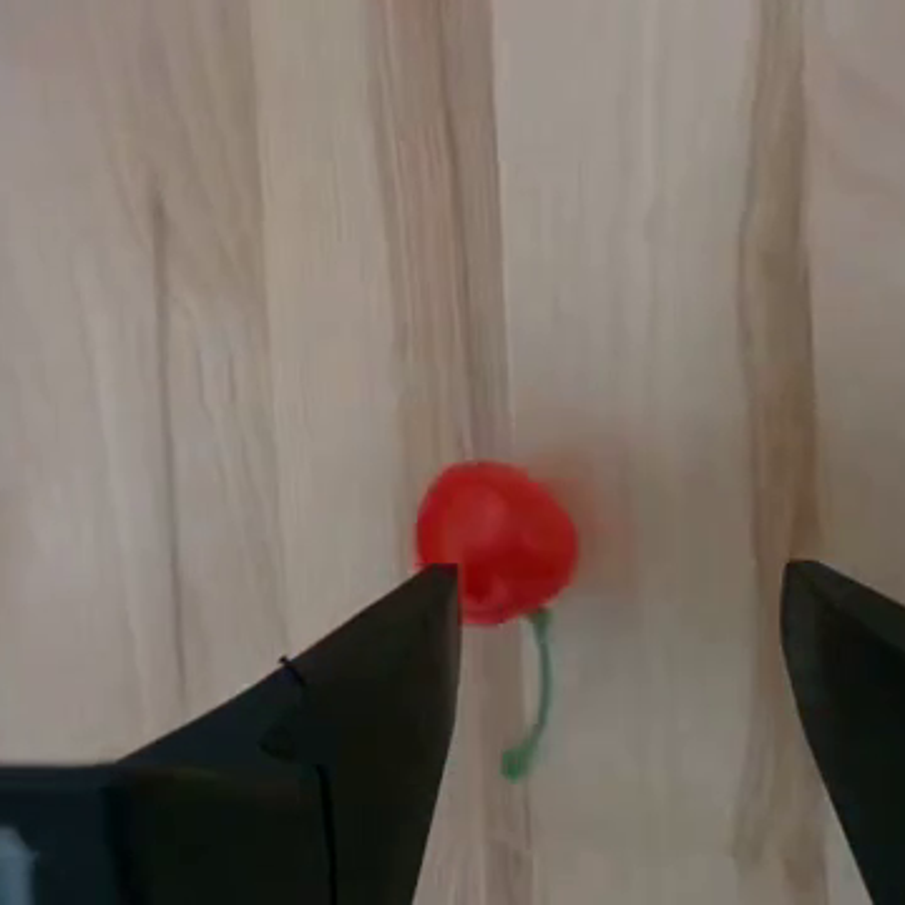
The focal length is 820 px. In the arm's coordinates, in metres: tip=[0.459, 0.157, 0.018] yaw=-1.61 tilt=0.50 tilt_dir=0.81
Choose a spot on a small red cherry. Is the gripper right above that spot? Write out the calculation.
Small red cherry: pixel (499, 534)
Spot straight below the gripper: (655, 573)
Error right in the image: about -0.020 m
Error up in the image: about 0.007 m
Image right, in the arm's axes = (cos(yaw), sin(yaw)) = (cos(-1.61), sin(-1.61)) = (-0.039, -0.999)
Image up, in the arm's axes = (-sin(yaw), cos(yaw)) = (0.999, -0.039)
Move = error right * image right + error up * image up = -0.020 * (-0.039, -0.999) + 0.007 * (0.999, -0.039) = (0.008, 0.020) m
Goal = tip + move = (0.459, 0.157) + (0.008, 0.020) = (0.467, 0.177) m
Distance to move = sqrt(0.008^2 + 0.020^2) = 0.022 m
Lined up (within 0.02 m)? 0.022 >= 0.02, so no
